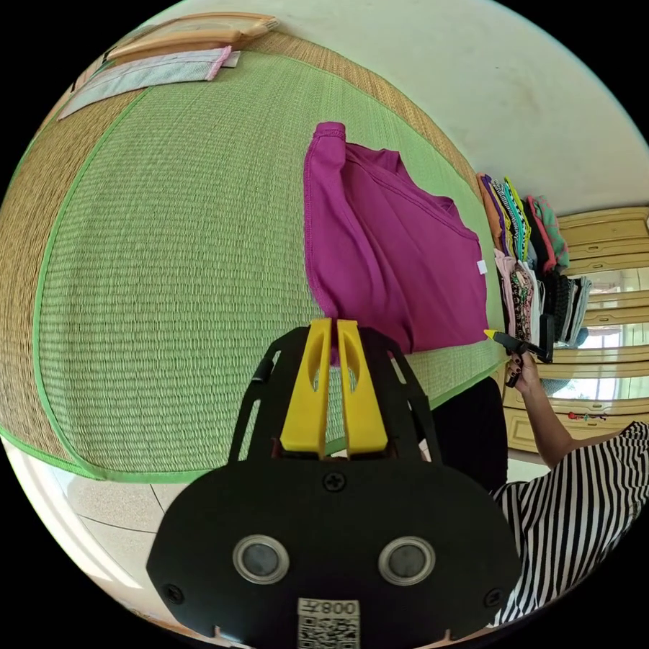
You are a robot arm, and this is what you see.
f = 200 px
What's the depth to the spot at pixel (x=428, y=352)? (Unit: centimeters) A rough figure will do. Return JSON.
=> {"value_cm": 29}
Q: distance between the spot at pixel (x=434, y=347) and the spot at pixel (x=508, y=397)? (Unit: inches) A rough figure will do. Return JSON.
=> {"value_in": 56}
